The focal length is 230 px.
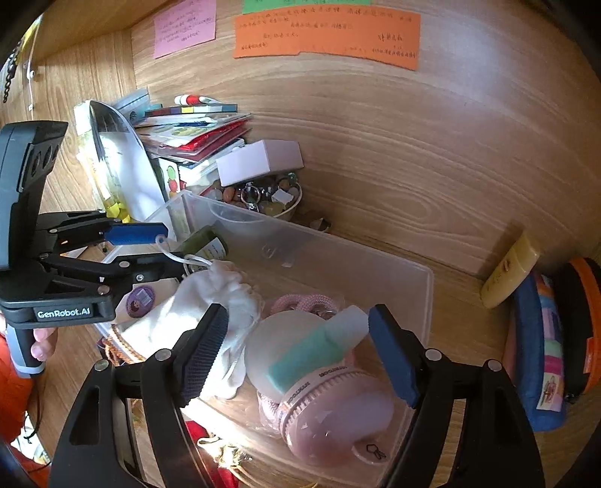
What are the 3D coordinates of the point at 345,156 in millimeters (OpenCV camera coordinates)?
(54, -105, 243)

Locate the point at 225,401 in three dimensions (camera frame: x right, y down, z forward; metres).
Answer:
(-0.058, 0.122, 0.152)

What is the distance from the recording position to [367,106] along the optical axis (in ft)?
0.63

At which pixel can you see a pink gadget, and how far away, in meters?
(338,417), 0.082 meters

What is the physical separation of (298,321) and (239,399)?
0.09 m

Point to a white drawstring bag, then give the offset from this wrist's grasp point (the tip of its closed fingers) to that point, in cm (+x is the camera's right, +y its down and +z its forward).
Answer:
(212, 284), offset (-5.0, -1.7, -0.4)

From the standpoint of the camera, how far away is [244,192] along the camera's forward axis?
0.24m

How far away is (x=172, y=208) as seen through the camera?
0.712 ft

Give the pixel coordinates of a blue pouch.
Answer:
(537, 357)

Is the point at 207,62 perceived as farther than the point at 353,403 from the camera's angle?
Yes

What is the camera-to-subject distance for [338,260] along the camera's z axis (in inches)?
7.63

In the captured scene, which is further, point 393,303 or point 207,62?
point 207,62

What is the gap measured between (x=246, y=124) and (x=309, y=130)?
87mm

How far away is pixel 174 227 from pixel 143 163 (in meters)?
0.09

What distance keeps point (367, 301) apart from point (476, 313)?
0.484 feet

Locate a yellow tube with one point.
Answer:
(511, 270)

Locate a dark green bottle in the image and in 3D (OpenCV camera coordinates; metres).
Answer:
[207,242], at (-0.090, -0.007, 0.219)

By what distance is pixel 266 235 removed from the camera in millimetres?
219

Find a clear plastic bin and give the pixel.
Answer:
(425, 297)

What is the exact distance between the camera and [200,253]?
21.5cm

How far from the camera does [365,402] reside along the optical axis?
3.38 inches

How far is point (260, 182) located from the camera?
248 millimetres

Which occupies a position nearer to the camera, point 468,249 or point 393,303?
point 393,303
